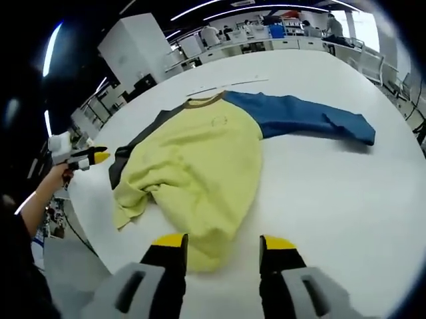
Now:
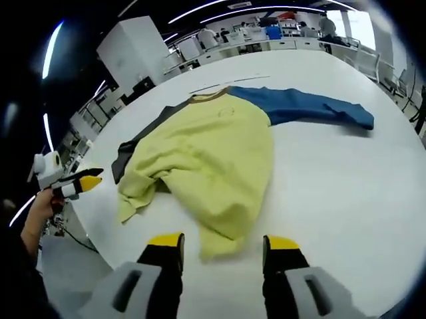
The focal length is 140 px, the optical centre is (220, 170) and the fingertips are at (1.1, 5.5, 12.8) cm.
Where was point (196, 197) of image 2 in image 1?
[181, 215]
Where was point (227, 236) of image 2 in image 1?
[208, 254]
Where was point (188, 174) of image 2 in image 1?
[176, 190]
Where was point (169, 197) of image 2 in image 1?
[160, 209]
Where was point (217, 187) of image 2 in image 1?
[201, 207]
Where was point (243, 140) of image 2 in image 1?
[233, 155]
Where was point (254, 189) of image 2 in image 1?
[236, 212]
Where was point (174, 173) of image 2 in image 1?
[163, 189]
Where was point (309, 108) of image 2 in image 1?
[305, 120]
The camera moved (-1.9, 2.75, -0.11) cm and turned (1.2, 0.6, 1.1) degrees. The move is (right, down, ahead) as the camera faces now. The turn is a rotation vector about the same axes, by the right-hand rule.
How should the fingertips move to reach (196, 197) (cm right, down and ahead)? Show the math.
Match in image 1: (181, 215)
Lens distortion: too large to triangulate
Estimated depth ≈ 15.5 cm
Right of the camera ≈ -2.8 cm
Down from the camera ≈ 3.1 cm
Offset = (right, down, depth) - fingertips = (-2.8, 3.1, 15.5) - (1.1, 5.5, 12.8) = (-3.9, -2.4, 2.7) cm
Would the fingertips close on that exact spot? no
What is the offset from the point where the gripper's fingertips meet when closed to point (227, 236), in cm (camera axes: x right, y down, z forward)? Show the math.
Match in image 1: (208, 254)
Lens distortion: too large to triangulate
Estimated depth ≈ 13.4 cm
Right of the camera ≈ 0.6 cm
Down from the camera ≈ 6.8 cm
Offset = (right, down, depth) - fingertips = (0.6, 6.8, 13.4) - (1.1, 5.5, 12.8) = (-0.5, 1.3, 0.6) cm
Would the fingertips close on that exact spot? maybe
